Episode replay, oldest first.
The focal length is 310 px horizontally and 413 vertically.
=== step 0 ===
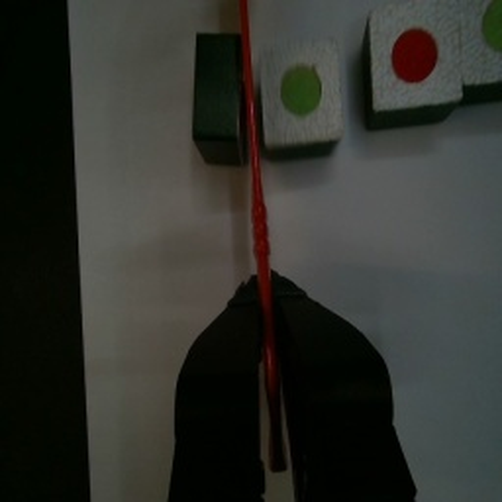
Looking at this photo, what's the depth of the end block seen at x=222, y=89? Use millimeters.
146 millimetres
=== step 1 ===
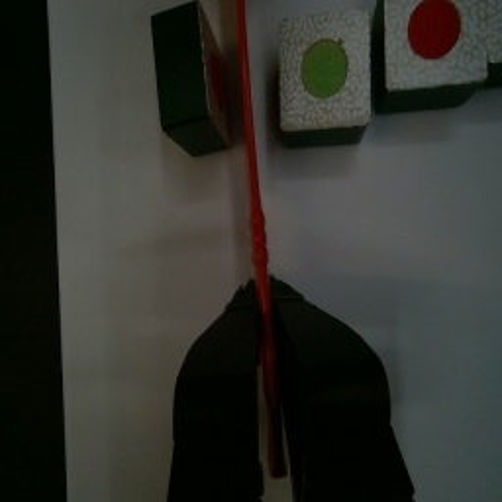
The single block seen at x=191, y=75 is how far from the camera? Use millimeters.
112 millimetres
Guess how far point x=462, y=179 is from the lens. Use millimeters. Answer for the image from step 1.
134 millimetres
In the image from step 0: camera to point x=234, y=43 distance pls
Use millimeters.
146 millimetres
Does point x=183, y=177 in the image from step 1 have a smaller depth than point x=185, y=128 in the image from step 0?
yep
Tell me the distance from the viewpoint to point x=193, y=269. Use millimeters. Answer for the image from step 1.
157 millimetres
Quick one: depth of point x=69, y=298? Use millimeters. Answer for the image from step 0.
191 millimetres
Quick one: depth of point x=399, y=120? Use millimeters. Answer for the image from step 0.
154 millimetres
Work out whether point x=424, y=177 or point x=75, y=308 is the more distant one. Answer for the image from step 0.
point x=75, y=308
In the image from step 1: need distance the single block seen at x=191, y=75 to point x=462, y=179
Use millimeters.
120 millimetres
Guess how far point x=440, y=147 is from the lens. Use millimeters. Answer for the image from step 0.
157 millimetres
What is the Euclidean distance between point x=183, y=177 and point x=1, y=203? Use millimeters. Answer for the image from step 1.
109 millimetres
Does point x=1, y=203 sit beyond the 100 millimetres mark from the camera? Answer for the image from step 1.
yep
